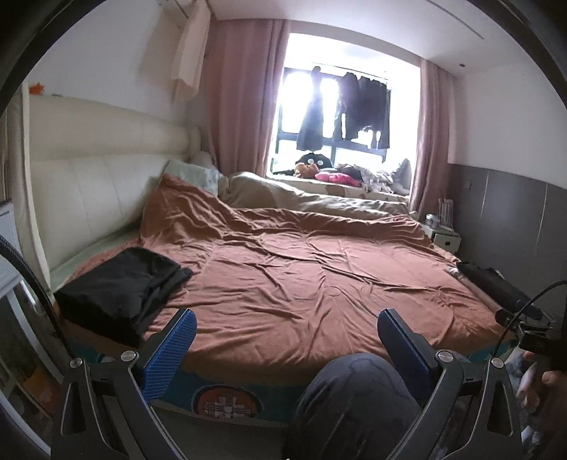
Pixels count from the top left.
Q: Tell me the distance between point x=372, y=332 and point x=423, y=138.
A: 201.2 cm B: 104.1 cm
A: A: 201.2 cm
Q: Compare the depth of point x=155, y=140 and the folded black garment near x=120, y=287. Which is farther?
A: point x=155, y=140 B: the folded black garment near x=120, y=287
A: A: point x=155, y=140
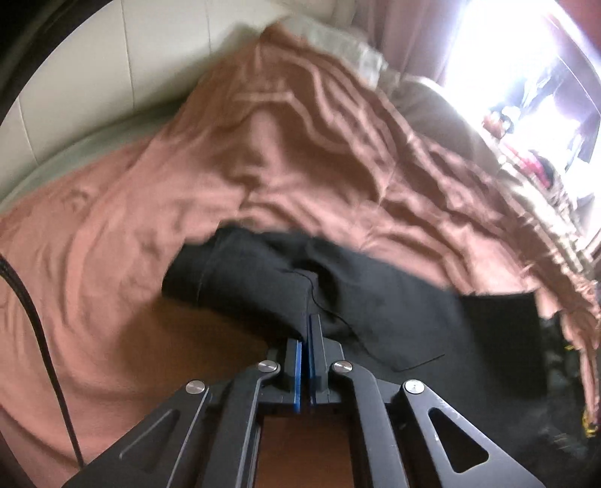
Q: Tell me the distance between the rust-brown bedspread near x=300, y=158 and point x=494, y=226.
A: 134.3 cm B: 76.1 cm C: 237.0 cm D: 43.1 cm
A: D: 43.1 cm
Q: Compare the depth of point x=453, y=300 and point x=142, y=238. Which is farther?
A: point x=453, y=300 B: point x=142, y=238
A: A: point x=453, y=300
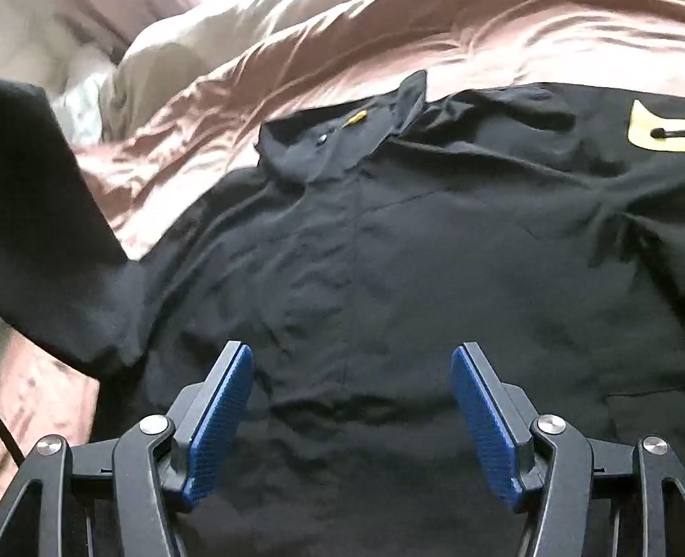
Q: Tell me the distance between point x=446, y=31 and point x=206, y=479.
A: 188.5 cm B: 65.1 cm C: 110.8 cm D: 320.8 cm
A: B: 65.1 cm
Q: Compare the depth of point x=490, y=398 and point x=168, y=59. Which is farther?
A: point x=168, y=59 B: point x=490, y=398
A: A: point x=168, y=59
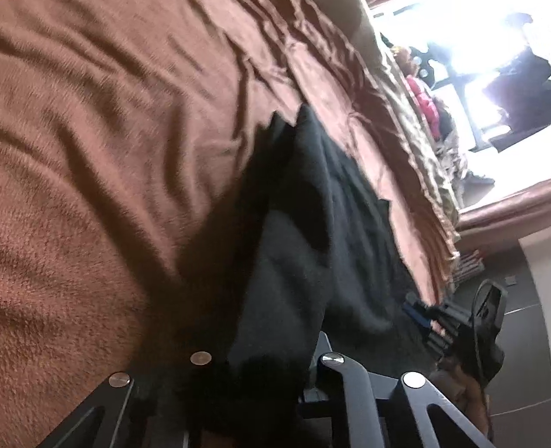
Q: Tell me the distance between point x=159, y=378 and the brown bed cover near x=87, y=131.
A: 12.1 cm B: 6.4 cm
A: A: 12.1 cm
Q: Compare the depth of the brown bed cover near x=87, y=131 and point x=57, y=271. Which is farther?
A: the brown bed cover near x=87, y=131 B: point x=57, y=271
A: A: the brown bed cover near x=87, y=131
